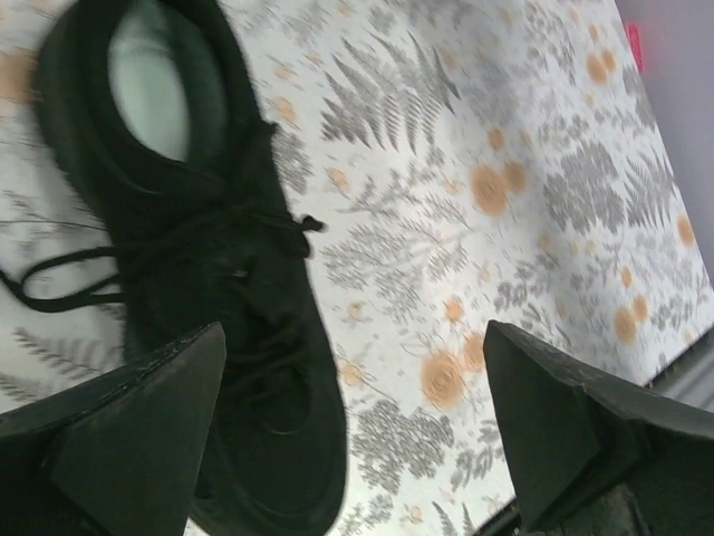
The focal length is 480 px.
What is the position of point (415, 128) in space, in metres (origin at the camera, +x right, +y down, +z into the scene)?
(0.047, -0.111, 0.385)

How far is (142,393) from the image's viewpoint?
0.305ft

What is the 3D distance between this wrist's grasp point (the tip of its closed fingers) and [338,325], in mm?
164

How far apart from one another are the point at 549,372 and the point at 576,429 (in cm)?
1.5

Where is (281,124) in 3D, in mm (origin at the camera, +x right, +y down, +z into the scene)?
(-50, -95, 319)

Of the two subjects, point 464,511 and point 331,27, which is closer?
point 464,511

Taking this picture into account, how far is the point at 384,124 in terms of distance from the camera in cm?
36.8

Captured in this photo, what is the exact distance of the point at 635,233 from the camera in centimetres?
54.0

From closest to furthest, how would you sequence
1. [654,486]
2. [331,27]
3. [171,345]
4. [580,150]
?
[654,486]
[171,345]
[331,27]
[580,150]

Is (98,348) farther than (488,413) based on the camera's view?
No

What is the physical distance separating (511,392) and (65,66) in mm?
192

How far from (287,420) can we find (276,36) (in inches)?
10.16

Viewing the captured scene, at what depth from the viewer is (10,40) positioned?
0.243 metres

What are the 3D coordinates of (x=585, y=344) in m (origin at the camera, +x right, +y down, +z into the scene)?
(0.217, 0.073, 0.451)

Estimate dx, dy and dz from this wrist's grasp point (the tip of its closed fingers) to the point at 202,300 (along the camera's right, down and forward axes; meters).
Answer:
(-0.063, -0.007, 0.051)

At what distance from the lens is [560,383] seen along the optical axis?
0.305 ft

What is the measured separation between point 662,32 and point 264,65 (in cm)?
57.6

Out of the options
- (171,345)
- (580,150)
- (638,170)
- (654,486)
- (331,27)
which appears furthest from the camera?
(638,170)

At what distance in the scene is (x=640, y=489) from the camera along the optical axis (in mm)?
66

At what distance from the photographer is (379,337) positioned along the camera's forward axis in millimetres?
327

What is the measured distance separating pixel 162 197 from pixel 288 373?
9.0 centimetres

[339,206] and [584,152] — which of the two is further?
[584,152]

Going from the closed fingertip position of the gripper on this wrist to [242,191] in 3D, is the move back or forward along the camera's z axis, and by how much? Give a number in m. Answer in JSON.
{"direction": "forward", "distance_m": 0.042}

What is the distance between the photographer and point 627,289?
51.0cm

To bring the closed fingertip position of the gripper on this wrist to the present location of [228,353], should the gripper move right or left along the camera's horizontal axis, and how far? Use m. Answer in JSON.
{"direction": "left", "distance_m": 0.054}

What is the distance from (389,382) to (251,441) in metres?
0.140

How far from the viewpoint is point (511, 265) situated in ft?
1.362
